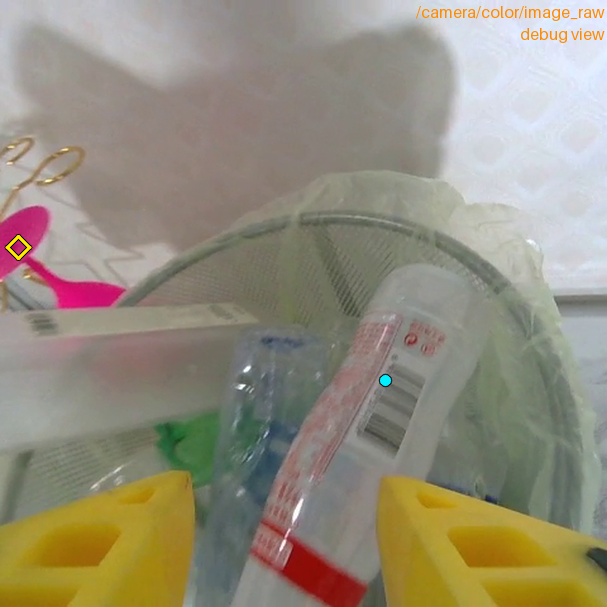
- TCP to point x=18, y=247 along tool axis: 26.9 cm.
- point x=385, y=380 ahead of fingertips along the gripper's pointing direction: 8.7 cm.
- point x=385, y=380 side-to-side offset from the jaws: Right: 3.6 cm.
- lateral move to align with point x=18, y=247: Left: 19.3 cm.
